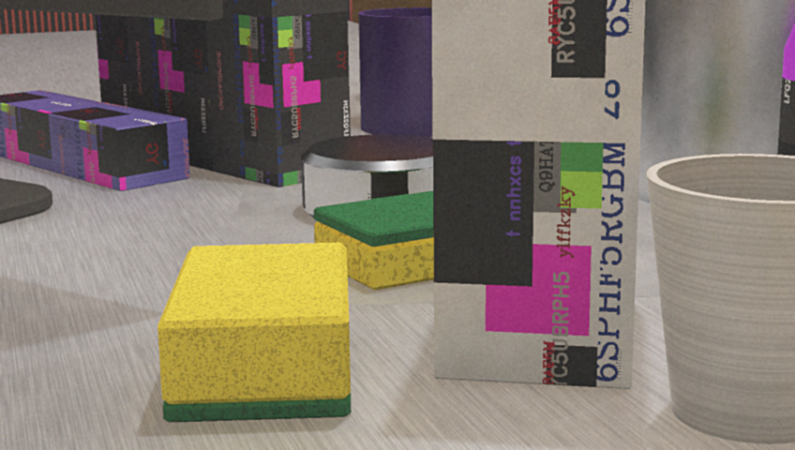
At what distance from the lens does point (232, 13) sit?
2.443 ft

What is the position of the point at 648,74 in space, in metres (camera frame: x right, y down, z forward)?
(0.134, -0.080, 0.678)

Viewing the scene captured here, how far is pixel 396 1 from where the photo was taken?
4.746 metres

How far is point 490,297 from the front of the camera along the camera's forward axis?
0.432 meters

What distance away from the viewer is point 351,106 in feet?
3.389

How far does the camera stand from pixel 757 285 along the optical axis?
1.213 ft

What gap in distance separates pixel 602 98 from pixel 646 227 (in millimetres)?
246

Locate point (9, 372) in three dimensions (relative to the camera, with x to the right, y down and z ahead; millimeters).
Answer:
(-139, 53, 456)

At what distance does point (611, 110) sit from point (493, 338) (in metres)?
0.088

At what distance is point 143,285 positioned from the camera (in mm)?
558

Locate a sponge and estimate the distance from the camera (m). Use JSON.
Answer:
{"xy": [257, 334], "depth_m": 0.403}

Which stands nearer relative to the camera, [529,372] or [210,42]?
[529,372]

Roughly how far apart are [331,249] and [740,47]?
0.876 feet

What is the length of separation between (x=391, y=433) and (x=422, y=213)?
0.186m

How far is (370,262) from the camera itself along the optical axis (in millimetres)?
541

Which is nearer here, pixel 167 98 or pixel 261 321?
pixel 261 321

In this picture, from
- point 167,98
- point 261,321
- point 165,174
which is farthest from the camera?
point 167,98

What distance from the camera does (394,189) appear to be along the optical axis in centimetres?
63.8
